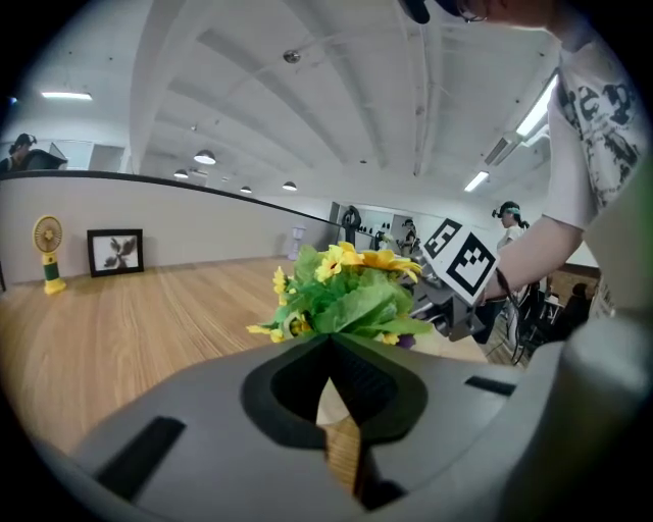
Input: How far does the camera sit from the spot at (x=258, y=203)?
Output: 596 millimetres.
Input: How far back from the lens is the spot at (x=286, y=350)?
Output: 81 millimetres.
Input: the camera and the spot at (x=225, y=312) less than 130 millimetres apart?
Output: No.
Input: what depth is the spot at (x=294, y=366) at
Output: 70 millimetres.
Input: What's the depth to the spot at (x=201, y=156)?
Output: 2364 millimetres.
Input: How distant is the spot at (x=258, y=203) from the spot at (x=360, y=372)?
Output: 676 millimetres.
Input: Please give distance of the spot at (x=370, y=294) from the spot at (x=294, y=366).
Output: 79 millimetres.
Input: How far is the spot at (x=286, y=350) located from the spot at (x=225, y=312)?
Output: 225 millimetres.
